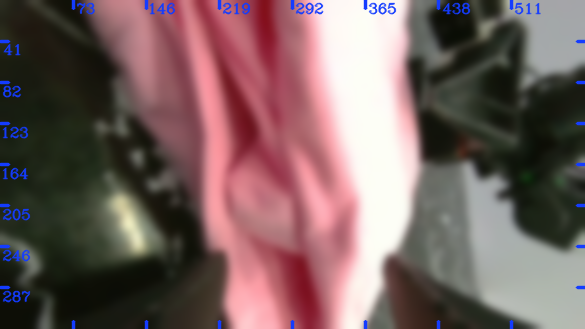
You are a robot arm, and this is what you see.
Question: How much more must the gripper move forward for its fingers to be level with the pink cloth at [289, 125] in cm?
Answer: Estimated 3.4 cm.

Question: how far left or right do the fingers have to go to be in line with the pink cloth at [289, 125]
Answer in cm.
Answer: Maybe 0.6 cm left.

